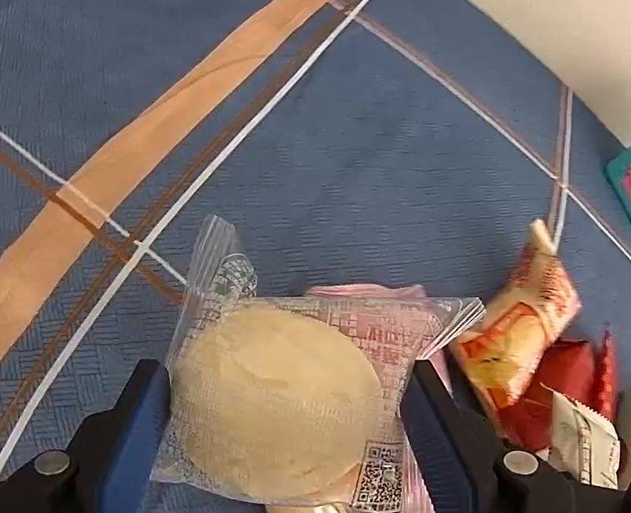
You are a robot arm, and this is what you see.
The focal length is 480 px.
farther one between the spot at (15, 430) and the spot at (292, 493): The spot at (15, 430)
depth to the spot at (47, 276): 169 mm
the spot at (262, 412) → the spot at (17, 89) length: 194 mm
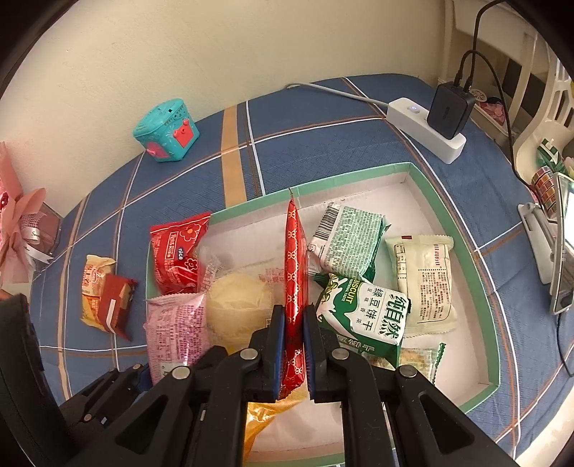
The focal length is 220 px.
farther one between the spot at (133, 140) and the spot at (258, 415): The spot at (133, 140)
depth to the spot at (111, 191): 329 mm
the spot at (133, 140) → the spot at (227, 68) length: 240 mm
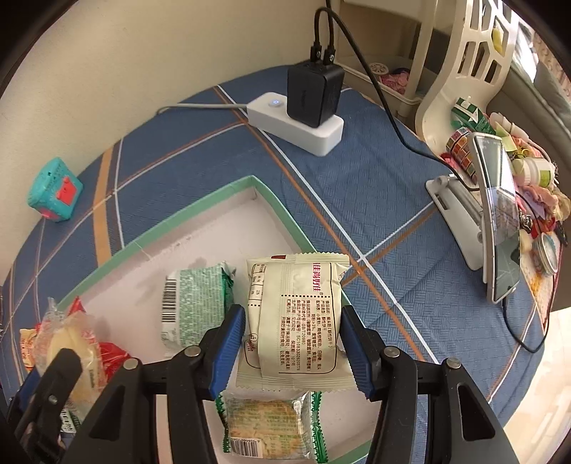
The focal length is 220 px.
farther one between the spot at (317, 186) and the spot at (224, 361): The spot at (317, 186)
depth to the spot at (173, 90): 270 mm
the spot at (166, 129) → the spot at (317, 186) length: 252 mm
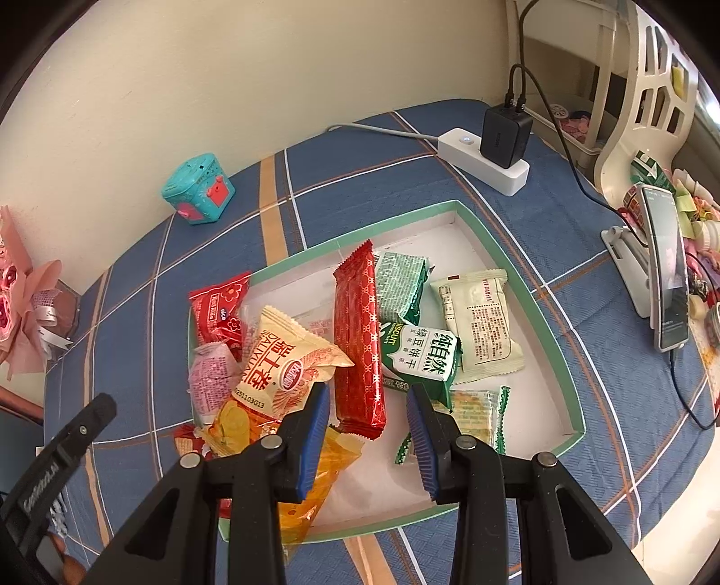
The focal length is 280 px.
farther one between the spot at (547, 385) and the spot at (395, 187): The spot at (395, 187)
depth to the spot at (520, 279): 193 mm
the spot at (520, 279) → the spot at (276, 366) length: 187 mm
